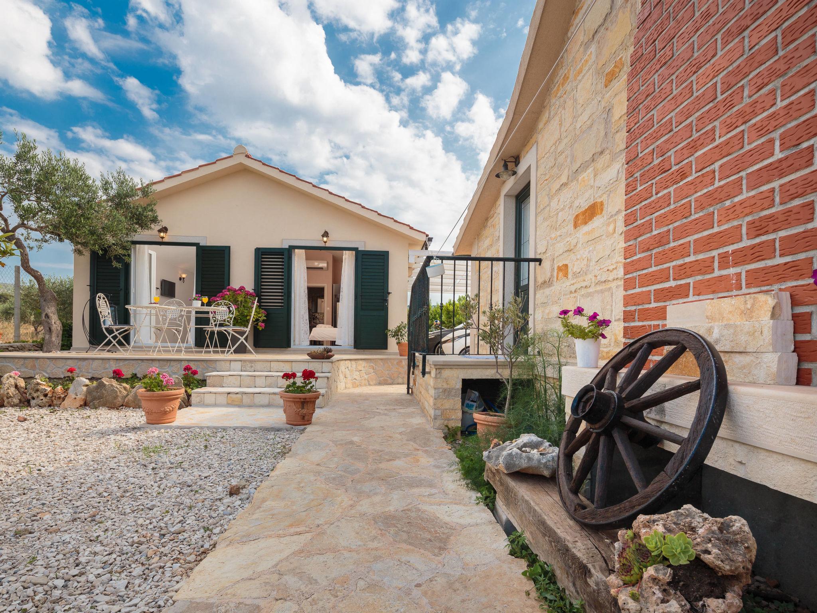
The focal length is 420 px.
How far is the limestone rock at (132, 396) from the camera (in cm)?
535.5
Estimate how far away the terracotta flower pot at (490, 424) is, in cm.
346.3
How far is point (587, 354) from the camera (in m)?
2.47
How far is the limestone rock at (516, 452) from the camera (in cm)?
205.7
